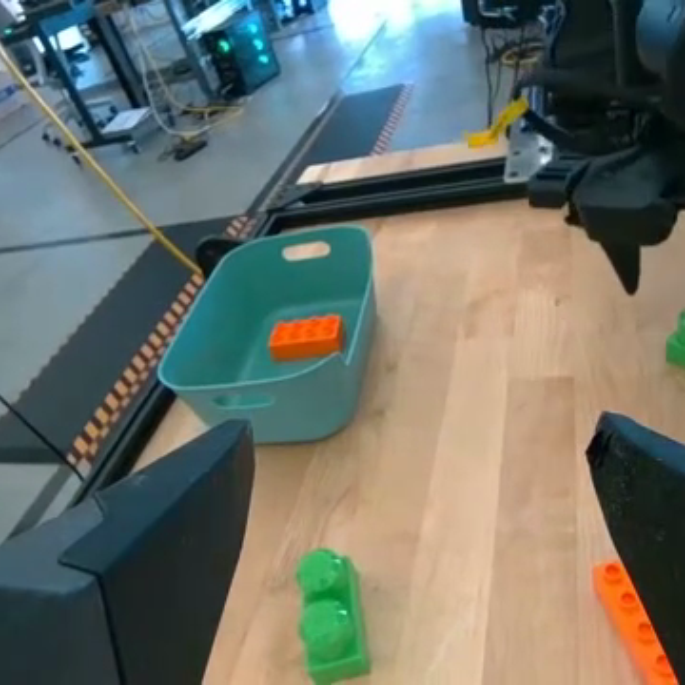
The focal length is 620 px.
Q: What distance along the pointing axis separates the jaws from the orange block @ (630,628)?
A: Roughly 14 centimeters ahead of the tips.
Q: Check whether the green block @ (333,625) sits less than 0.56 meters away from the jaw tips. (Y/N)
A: Y
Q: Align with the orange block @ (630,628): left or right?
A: Hmm, right.
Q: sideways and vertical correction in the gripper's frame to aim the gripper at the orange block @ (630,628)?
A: It's 12 centimeters right and 17 centimeters down.
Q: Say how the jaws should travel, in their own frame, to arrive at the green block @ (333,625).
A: Go 3 centimeters left, 19 centimeters down and 16 centimeters forward.
